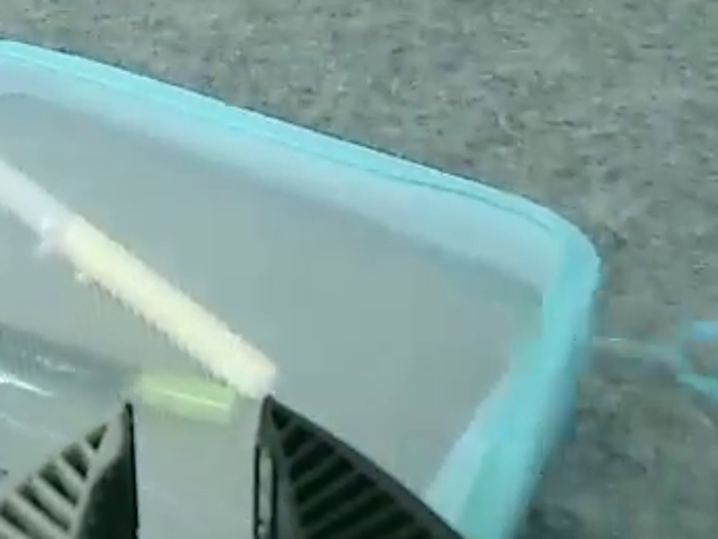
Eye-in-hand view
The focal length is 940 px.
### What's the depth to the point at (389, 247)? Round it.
0.23 m, roughly.

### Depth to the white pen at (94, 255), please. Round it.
Looks like 0.22 m.

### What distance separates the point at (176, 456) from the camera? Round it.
I'd say 0.20 m.

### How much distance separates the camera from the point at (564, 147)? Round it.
0.27 m.

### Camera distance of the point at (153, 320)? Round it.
Its depth is about 0.21 m.

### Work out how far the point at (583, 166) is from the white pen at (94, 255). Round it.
Roughly 0.13 m.

